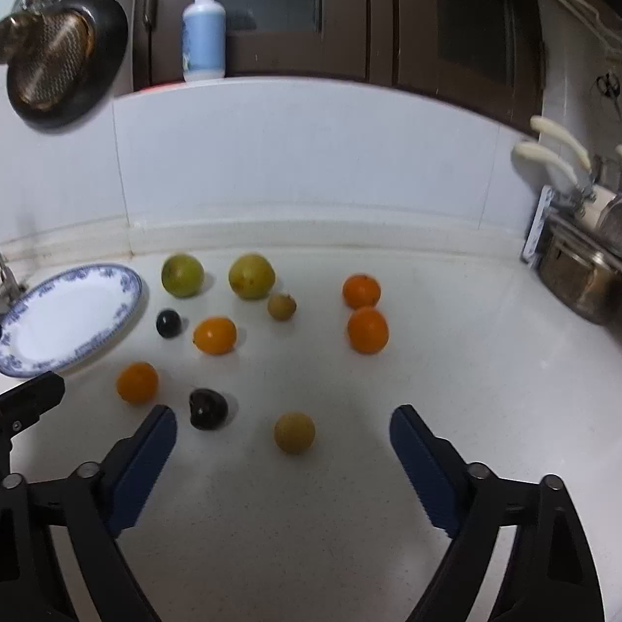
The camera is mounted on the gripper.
Is the tan round fruit located at <293, 432> narrow enough to go between the gripper's fingers at their full opening of 0.07 m? Return a boolean.
True

For reaching the blue-rimmed white plate located at <72, 313>, does the tan round fruit located at <293, 432> go up or down in the picture?
up

To place the blue-rimmed white plate located at <72, 313> at the tan round fruit located at <293, 432>, which direction across the image would it travel, left or right?
right

